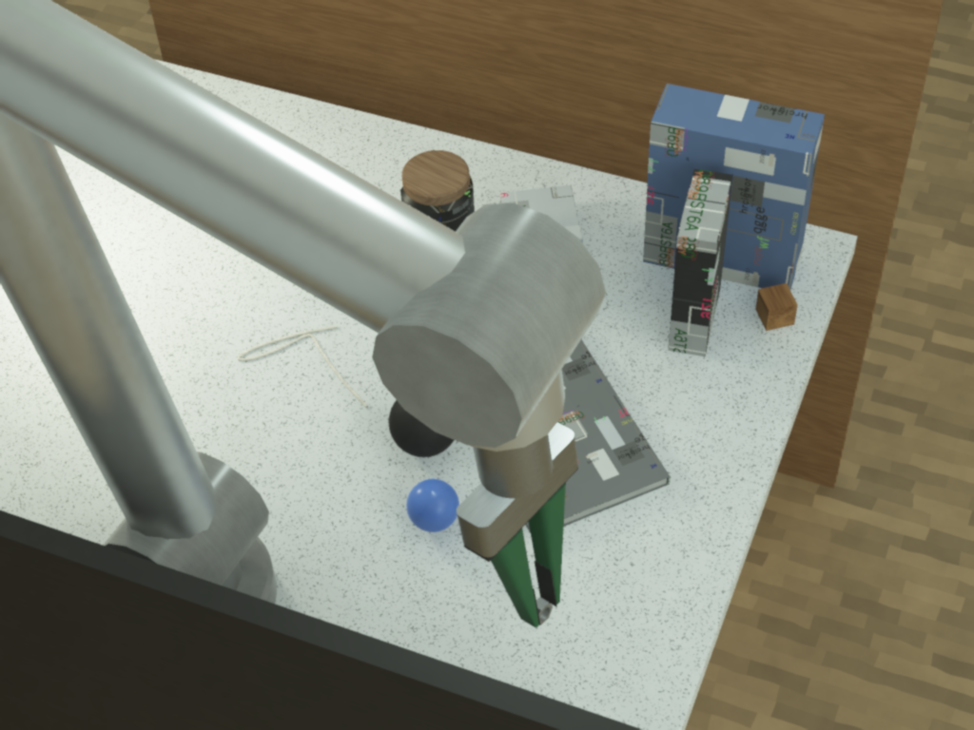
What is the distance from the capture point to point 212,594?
120.0 cm

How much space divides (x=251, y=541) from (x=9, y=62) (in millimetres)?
554

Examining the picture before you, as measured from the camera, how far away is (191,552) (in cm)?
134.5

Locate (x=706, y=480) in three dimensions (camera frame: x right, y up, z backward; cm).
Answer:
(20.3, -10.7, -153.8)

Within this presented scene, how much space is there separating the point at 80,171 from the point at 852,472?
51.34 inches

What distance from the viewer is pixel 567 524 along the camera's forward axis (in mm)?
1511

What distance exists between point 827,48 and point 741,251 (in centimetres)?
40.0

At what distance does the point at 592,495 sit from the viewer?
4.972ft

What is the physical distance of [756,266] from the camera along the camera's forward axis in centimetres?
166.3

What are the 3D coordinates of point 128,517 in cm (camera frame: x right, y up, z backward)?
(-28.8, -12.3, -133.5)

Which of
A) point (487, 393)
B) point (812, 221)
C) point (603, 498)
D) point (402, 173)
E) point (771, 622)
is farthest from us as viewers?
point (771, 622)

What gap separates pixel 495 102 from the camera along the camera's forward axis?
219.9 cm

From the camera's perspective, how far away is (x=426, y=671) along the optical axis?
1.154 m

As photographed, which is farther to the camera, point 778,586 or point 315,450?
point 778,586

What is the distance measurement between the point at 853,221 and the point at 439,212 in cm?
71.9

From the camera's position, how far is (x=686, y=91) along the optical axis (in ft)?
5.209

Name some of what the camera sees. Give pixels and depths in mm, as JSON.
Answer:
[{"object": "cube", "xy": [776, 306], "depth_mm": 1630}, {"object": "ball", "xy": [432, 505], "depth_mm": 1477}]

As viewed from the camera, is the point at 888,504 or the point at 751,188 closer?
the point at 751,188
